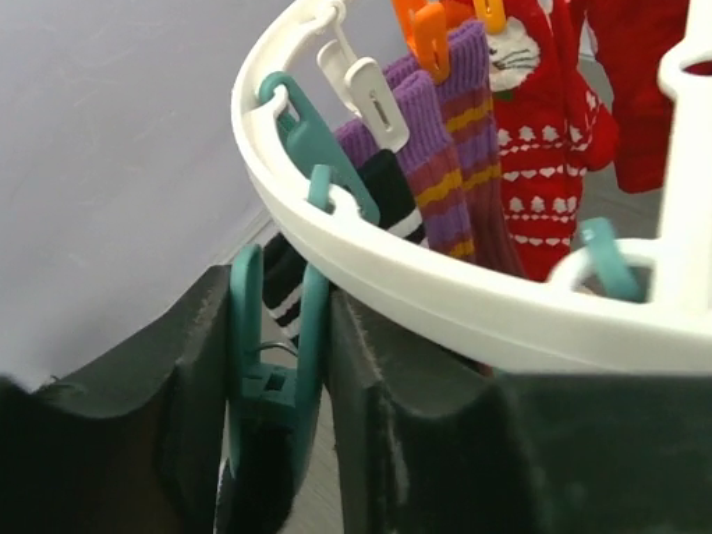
**If the striped sock at [428, 158] and the teal clip at [310, 140] were packed in a box in reverse order from how the photo shows them, which side would the teal clip at [310, 140] be on, left or right?**
Right

**Which direction in the camera image, right or left, would you advise sending the gripper so it ends up farther from the striped sock at [428, 158]?**
Left

